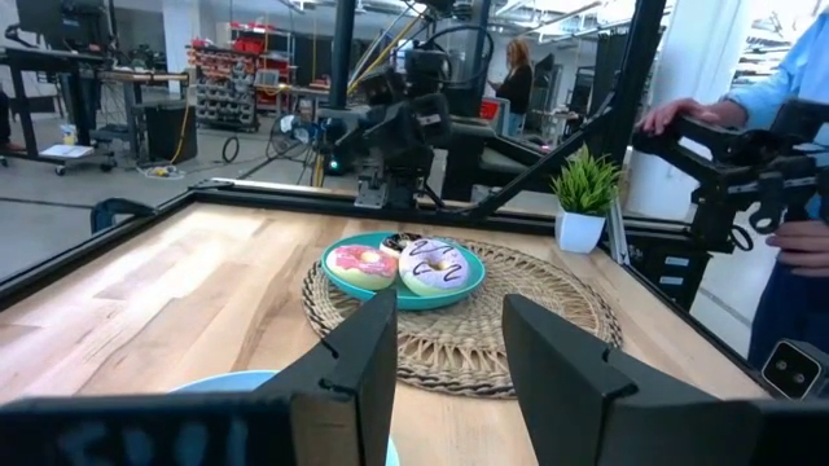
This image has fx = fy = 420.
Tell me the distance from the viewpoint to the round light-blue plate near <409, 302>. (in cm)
It's roughly 39.3 cm from the lens.
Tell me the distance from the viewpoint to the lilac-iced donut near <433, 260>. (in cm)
It's roughly 45.4 cm from the lens.
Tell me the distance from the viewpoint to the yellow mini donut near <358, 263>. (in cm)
It's roughly 45.0 cm from the lens.
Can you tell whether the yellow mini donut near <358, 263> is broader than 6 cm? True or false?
true
